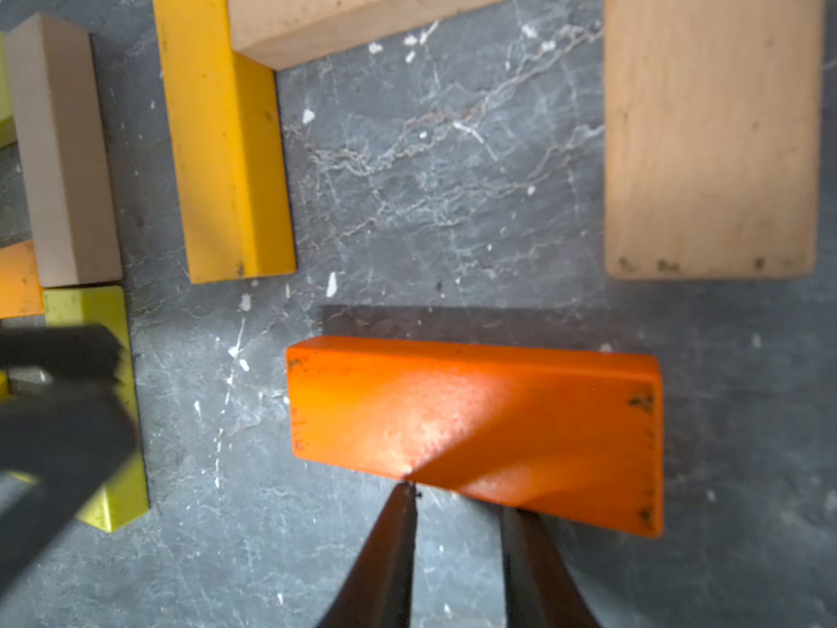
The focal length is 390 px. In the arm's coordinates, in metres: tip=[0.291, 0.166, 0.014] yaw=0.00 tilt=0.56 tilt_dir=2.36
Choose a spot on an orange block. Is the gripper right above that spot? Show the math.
Orange block: at (475, 432)
Going straight down, the gripper lands at: (476, 486)
Gap right in the picture ≈ 0.006 m
Gap up in the picture ≈ 0.022 m
Picture right, in the arm's axes = (cos(yaw), sin(yaw)) = (cos(0.00), sin(0.00)) = (1.000, 0.000)
Picture up, in the arm's axes = (-sin(yaw), cos(yaw)) = (0.000, 1.000)
Move = gap right * picture right + gap up * picture up = 0.006 * (1.000, 0.000) + 0.022 * (0.000, 1.000) = (0.006, 0.022) m
Goal = tip + move = (0.291, 0.166) + (0.006, 0.022) = (0.297, 0.188) m
Length of the move = sqrt(0.006^2 + 0.022^2) = 0.023 m
Lined up (within 0.02 m)? 0.023 >= 0.02, so no
